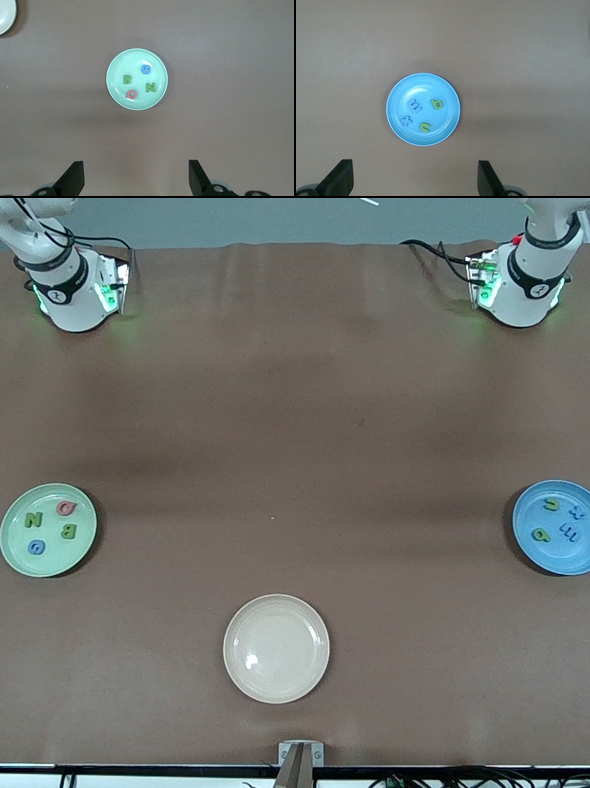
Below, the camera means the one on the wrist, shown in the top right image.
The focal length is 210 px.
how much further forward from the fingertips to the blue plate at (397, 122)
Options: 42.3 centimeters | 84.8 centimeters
42.3 centimeters
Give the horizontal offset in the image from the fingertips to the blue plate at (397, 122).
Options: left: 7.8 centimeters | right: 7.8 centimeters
left: 7.8 centimeters
